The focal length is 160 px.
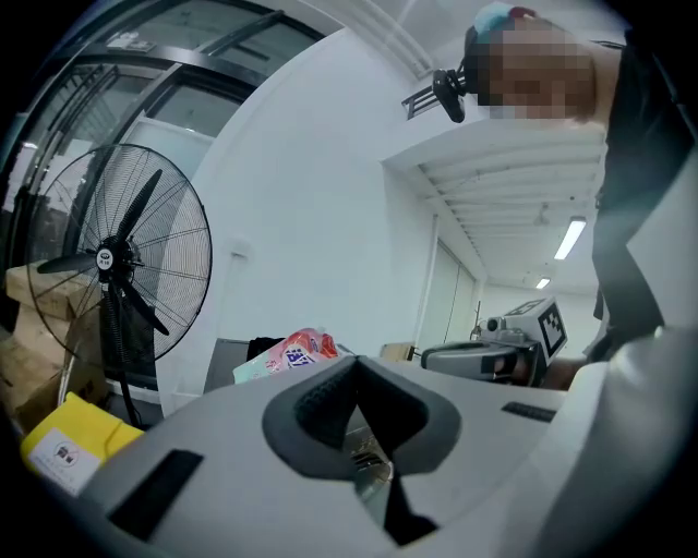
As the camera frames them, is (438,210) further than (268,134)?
Yes

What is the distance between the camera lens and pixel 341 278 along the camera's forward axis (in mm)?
1179

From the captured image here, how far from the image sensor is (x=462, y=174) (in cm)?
142.1

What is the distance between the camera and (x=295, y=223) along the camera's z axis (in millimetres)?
938

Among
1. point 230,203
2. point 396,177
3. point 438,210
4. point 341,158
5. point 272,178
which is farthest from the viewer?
point 438,210

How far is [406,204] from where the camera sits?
160.0cm

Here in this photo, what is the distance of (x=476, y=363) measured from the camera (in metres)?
0.136

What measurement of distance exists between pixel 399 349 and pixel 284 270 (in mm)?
1456

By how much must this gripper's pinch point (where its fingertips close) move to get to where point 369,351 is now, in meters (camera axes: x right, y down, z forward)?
(0.141, 0.618, 1.307)

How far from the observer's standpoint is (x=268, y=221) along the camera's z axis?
33.17 inches

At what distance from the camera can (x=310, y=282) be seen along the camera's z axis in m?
1.031

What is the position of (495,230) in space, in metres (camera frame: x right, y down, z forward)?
(2.351, -0.784, 2.148)

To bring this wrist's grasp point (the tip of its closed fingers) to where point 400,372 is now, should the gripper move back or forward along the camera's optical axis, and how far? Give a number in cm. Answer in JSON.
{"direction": "back", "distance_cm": 2.8}

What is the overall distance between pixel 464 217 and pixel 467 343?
8.829 feet

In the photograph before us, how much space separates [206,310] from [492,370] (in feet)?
3.446

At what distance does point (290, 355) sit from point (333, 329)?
819 millimetres

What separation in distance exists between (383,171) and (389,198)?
0.267 meters

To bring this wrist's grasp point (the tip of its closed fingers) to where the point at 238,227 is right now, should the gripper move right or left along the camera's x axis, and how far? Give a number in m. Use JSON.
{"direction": "left", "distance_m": 0.613}

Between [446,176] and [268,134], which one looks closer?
[268,134]

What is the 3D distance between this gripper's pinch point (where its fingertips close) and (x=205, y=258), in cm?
71.0

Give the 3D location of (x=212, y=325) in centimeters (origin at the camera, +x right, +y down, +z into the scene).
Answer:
(-73.8, 24.9, 69.0)

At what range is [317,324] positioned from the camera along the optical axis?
3.557 feet

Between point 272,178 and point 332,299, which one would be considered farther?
point 332,299

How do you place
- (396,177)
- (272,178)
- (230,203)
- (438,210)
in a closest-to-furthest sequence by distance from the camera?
1. (230,203)
2. (272,178)
3. (396,177)
4. (438,210)

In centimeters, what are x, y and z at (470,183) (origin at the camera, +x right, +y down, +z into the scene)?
(134.6, -108.3, 148.9)

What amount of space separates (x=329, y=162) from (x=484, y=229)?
2.654m

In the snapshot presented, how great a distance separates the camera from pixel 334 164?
3.435 feet
